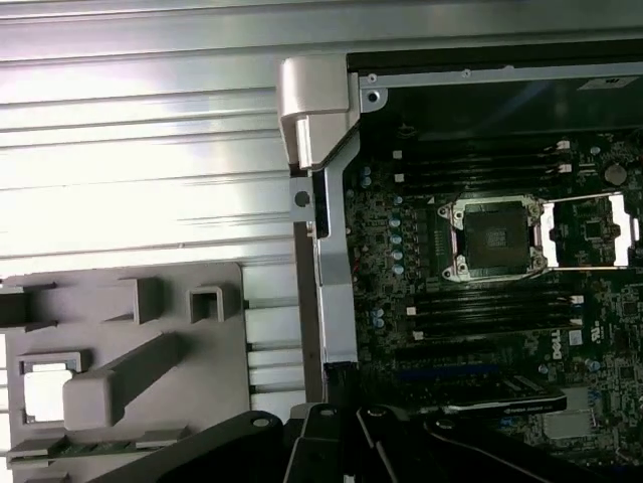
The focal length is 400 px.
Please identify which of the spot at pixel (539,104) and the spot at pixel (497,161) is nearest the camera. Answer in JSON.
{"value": "spot at pixel (539,104)"}
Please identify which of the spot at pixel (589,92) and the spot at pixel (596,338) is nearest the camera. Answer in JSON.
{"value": "spot at pixel (589,92)"}
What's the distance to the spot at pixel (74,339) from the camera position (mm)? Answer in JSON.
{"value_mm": 360}
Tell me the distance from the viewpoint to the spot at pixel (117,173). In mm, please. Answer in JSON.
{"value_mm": 369}
